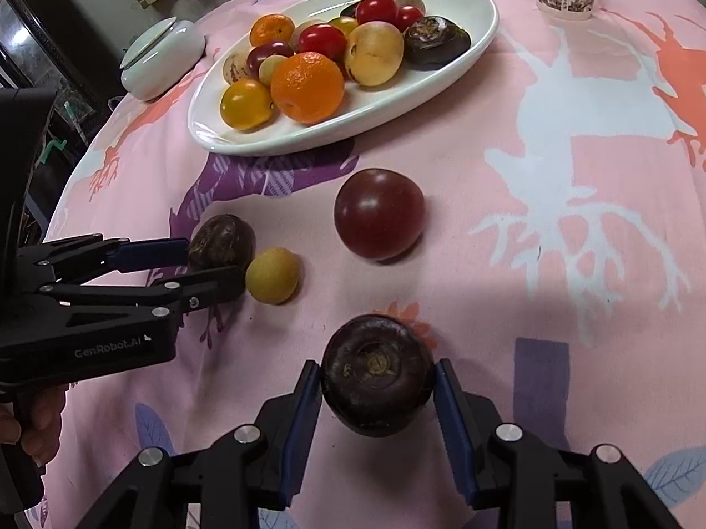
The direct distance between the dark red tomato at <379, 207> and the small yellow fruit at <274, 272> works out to 5.9 cm.
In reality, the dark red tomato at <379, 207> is 3.9 cm wide.
